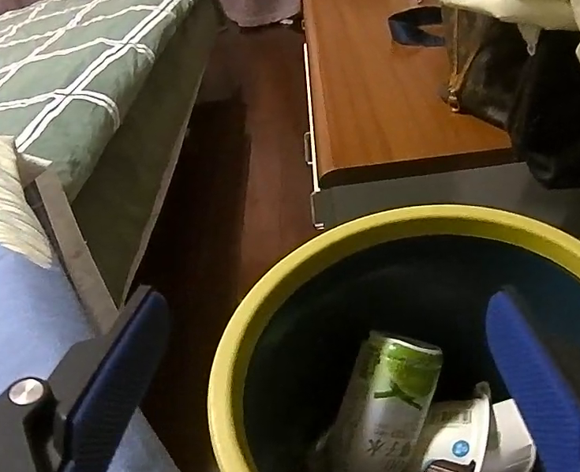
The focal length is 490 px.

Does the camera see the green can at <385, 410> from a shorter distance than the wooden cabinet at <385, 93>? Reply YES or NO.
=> YES
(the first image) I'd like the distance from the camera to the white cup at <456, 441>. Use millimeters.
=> 314 mm
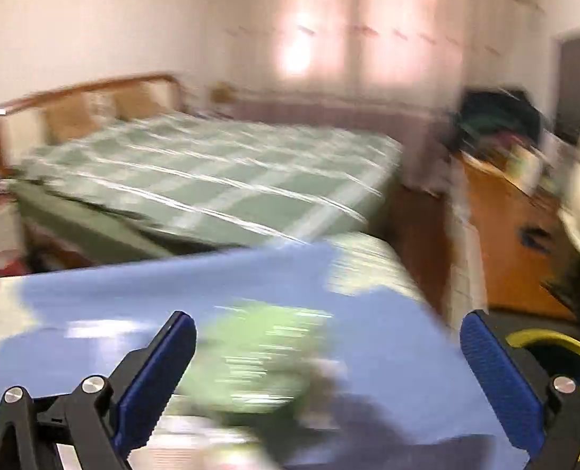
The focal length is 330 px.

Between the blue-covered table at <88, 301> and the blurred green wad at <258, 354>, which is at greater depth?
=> the blue-covered table
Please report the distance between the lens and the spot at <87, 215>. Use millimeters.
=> 1189 mm
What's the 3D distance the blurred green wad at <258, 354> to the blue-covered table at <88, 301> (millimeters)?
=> 280 mm
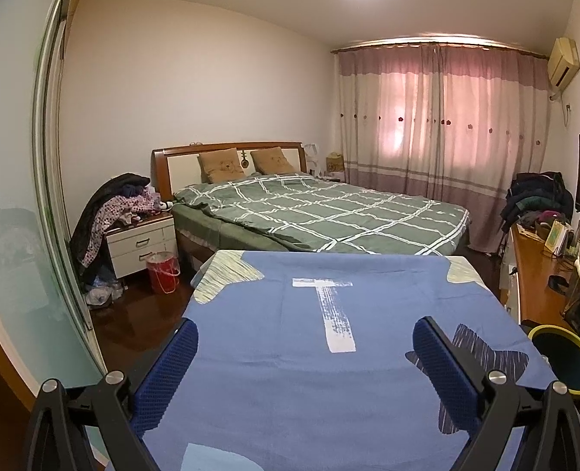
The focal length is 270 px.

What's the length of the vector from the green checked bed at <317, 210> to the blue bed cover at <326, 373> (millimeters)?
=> 1647 mm
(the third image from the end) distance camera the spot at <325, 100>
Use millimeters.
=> 738 mm
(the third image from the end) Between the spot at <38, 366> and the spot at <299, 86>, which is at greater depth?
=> the spot at <299, 86>
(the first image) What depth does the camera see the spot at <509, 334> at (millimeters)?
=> 99 mm
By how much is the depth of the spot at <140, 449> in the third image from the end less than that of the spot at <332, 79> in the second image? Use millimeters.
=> 2847 mm
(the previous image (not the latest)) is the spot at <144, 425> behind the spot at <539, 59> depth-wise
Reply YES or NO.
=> NO
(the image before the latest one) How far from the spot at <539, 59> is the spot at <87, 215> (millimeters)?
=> 3387 mm
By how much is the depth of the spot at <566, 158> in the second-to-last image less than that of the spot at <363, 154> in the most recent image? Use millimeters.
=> 2332 mm
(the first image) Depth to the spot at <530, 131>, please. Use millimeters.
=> 378 mm
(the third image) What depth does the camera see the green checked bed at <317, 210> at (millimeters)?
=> 1919 mm
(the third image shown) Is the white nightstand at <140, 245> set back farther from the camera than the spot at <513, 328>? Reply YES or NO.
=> YES
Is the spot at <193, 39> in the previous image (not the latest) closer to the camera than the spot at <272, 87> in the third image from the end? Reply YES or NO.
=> NO
